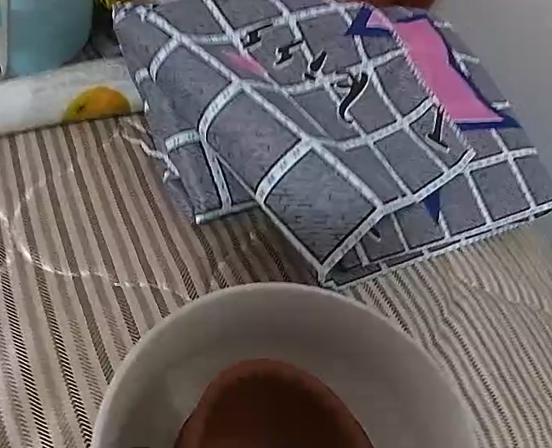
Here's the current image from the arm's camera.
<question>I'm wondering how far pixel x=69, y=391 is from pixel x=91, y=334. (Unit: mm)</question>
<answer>27</answer>
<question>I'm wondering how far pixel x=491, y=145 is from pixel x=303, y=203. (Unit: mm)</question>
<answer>193</answer>
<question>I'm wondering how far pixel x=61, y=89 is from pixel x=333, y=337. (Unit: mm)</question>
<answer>198</answer>
